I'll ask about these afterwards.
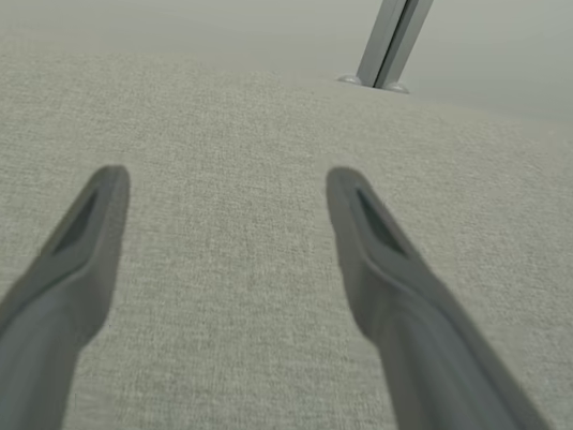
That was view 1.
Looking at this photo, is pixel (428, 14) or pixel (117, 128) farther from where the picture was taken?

pixel (428, 14)

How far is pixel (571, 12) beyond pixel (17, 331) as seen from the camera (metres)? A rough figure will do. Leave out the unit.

0.63

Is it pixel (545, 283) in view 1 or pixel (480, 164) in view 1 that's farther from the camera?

pixel (480, 164) in view 1

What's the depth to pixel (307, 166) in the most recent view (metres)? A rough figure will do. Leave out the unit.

0.31

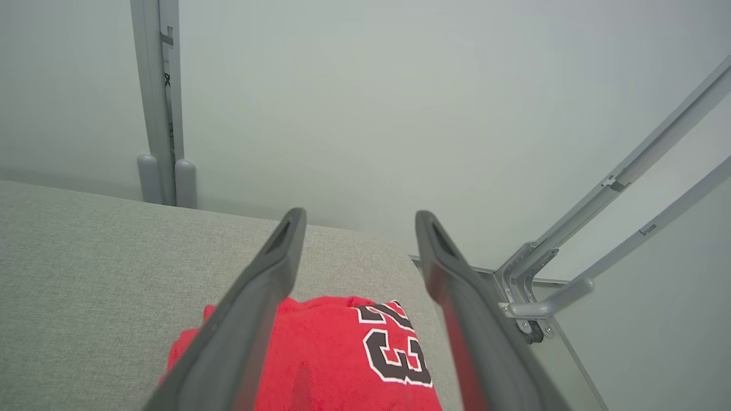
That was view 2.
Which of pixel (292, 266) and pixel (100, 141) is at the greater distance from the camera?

pixel (100, 141)

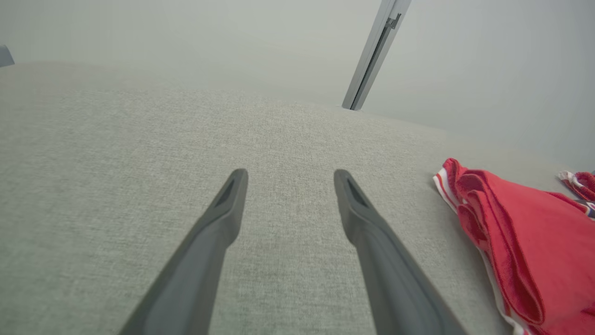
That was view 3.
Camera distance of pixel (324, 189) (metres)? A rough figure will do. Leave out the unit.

0.21

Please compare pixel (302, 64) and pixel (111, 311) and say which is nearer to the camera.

pixel (111, 311)

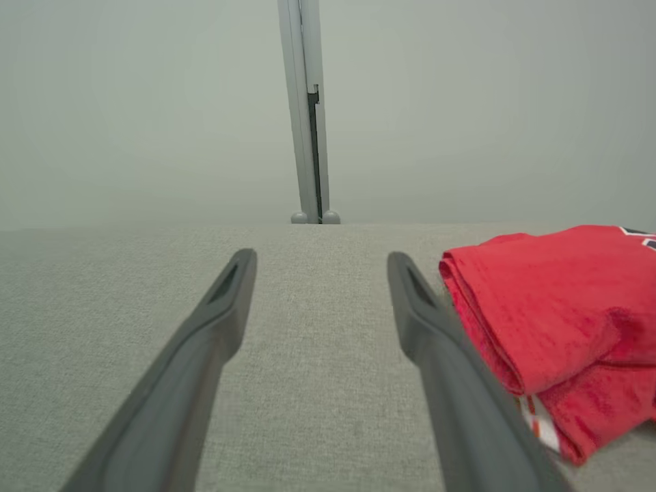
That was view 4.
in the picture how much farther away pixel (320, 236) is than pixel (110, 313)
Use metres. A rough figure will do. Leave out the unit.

0.12

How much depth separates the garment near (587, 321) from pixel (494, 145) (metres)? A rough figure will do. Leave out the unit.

0.45

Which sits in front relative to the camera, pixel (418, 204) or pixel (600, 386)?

pixel (600, 386)

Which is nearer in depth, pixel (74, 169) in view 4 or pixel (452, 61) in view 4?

pixel (452, 61) in view 4

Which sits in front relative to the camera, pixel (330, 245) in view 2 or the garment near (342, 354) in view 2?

garment near (342, 354) in view 2

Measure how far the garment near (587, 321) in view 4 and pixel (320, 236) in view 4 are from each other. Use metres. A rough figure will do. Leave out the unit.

0.28

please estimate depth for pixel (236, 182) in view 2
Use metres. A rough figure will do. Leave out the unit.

0.65

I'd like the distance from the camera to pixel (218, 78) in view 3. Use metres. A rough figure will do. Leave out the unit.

0.64

